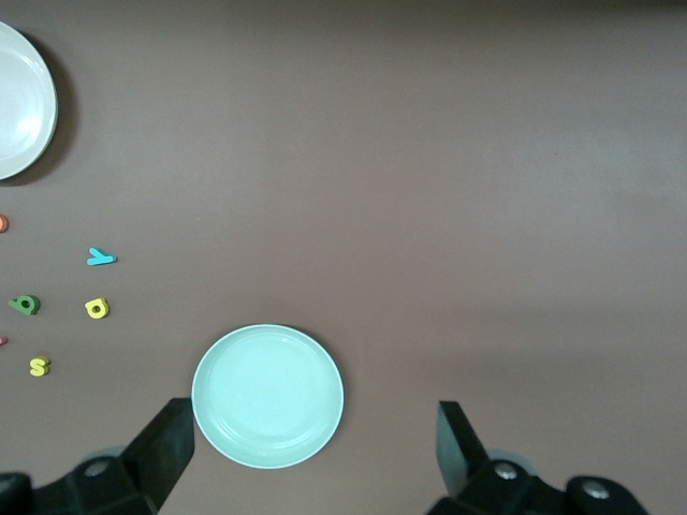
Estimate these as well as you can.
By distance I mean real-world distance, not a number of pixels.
(1) From point (87,30), how far is point (371,273)? Reply in plain English.
Solution: The distance is about 474 millimetres.
(2) Range to point (307,116)? Reply in plain English.
Solution: I'd say 527 millimetres.
(3) Checking: how far is point (6,320) from my camera right now? Reply in plain English.
Solution: Approximately 559 millimetres.
(4) Not the pixel distance, the real one: how far is point (356,354) from point (106,466)? Reply in plain English.
Solution: Roughly 462 millimetres in a straight line.
(5) Estimate depth: point (356,354). Reply in plain English.
Solution: It's about 557 millimetres away.
(6) Which has the larger depth value, point (106,466) or point (371,273)? Reply in plain English.
Solution: Point (371,273), I'd say.
